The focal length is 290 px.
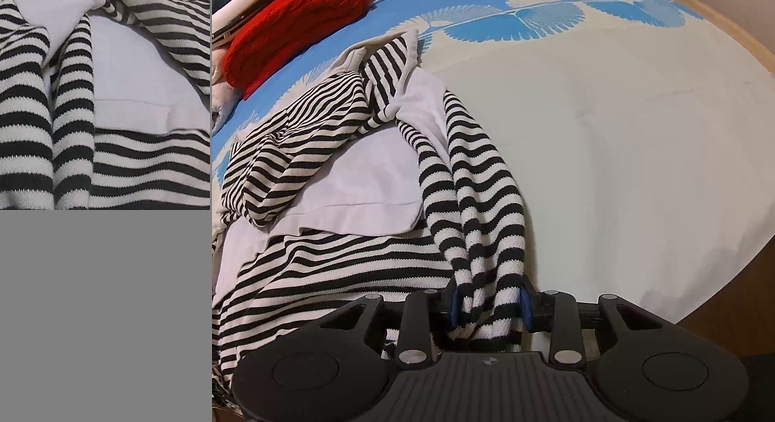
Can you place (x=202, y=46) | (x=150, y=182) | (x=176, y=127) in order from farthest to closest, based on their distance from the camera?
(x=202, y=46) > (x=176, y=127) > (x=150, y=182)

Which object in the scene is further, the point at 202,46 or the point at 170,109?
the point at 202,46

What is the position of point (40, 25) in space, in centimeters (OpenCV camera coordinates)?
(-4.9, -6.5, 22.2)

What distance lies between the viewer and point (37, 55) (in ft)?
0.600

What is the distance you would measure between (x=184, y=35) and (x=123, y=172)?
168 millimetres

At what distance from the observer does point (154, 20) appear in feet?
0.956

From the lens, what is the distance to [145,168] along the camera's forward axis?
0.212 metres

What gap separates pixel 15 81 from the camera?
0.165 meters

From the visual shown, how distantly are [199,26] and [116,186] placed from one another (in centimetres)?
21.5

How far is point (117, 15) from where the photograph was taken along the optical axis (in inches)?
11.58

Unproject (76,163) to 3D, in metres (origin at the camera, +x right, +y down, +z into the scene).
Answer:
(-0.016, 0.034, 0.163)

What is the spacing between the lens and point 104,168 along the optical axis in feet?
0.638

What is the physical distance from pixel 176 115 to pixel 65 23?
126 millimetres

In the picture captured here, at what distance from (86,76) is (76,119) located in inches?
1.50

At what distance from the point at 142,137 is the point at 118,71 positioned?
6.2 centimetres

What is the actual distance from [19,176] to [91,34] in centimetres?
16.1

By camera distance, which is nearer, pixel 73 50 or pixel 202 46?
pixel 73 50

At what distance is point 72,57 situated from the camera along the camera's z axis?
215mm

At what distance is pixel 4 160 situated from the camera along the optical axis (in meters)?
0.139

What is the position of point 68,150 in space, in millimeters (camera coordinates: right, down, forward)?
(-21, 27, 169)

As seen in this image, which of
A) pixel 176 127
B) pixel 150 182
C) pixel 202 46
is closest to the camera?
pixel 150 182

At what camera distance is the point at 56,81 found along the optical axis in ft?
0.683

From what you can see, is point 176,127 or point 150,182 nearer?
point 150,182
